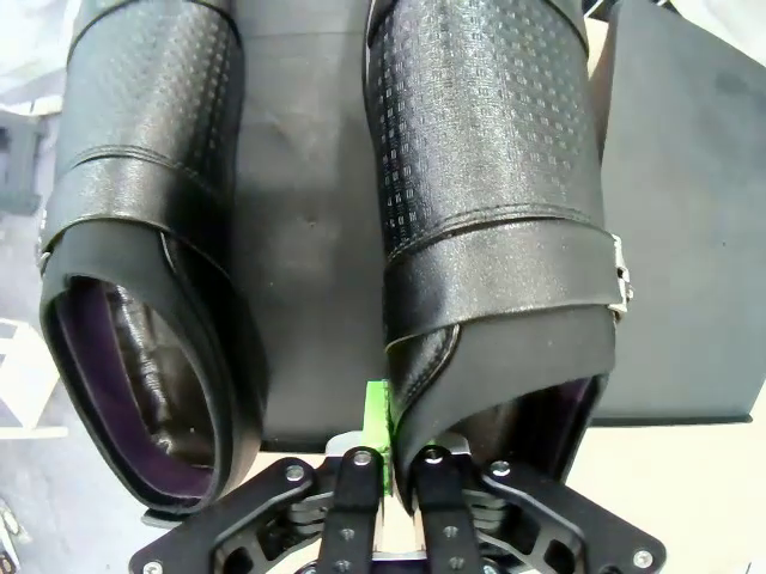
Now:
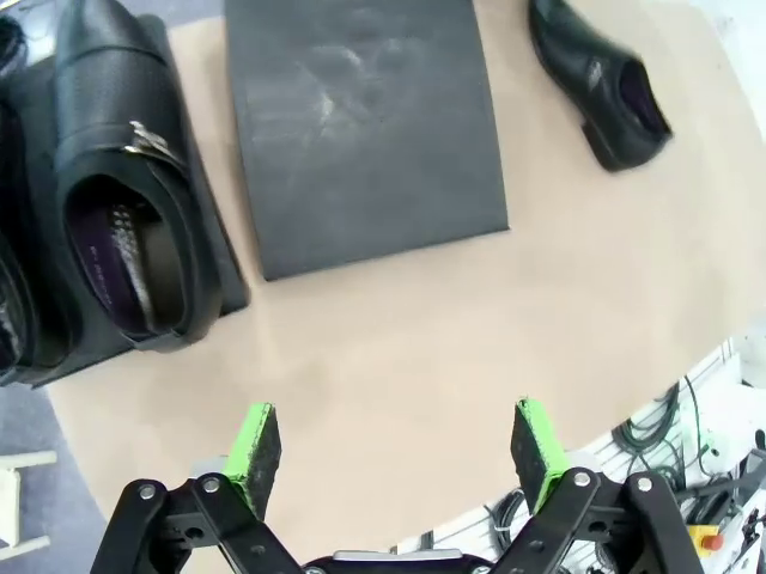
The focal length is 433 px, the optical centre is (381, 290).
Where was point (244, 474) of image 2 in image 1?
on the gripper
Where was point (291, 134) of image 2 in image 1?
[642, 261]
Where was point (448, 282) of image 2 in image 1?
[663, 439]
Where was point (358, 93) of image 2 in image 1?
[716, 238]
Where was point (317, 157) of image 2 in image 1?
[654, 300]
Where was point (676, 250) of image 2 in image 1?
out of view
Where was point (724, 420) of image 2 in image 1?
out of view
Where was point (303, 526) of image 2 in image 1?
out of view
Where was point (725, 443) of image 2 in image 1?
out of view
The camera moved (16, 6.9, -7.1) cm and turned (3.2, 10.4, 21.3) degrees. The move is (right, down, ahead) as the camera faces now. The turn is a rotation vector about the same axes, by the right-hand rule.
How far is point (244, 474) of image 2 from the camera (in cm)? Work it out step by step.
In image 1: it moves with the camera, so can't triangulate
Estimated depth ≈ 10.1 cm
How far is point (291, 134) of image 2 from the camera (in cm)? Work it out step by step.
In image 1: (642, 261)
Lens distortion: too large to triangulate
Estimated depth ≈ 30.6 cm
